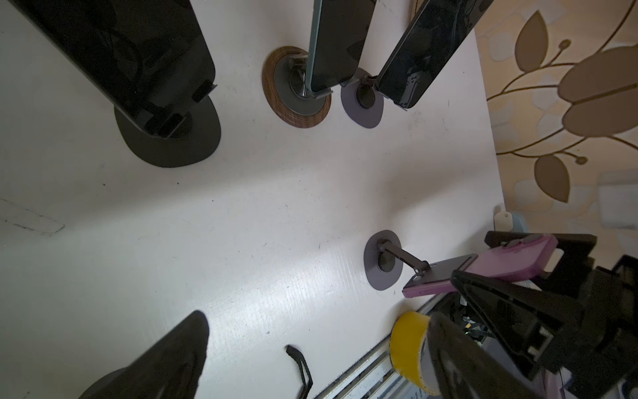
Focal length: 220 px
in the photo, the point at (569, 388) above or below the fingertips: below
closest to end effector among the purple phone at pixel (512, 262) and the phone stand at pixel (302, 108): purple phone
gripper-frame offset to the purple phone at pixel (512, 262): 0.170 m right, 0.046 m down, 0.087 m forward
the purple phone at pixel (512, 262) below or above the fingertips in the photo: above
